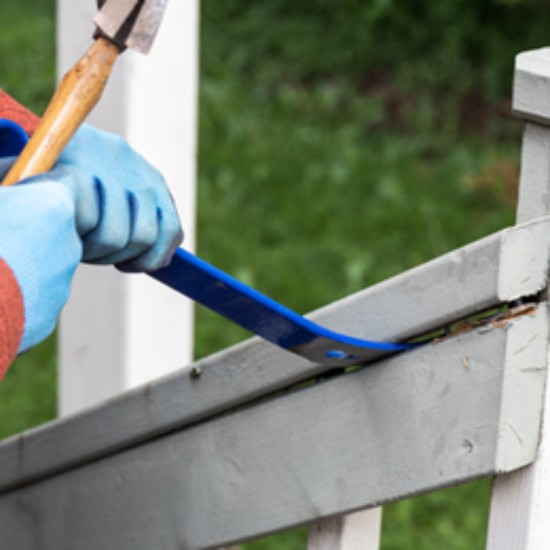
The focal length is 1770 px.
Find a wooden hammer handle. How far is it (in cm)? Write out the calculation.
Pixel: (66, 111)
Opposite edges: (9, 185), (111, 41)
Span in the image = √((111 - 9)² + (185 - 41)²) = 176 px
Actual span ≈ 12.5 cm
Depth = focal length × actual span / span in the image = 1770 × 12.5 / 176 = 125.7 cm
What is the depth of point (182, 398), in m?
1.402
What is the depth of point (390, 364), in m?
1.273
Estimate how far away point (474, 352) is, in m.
1.223
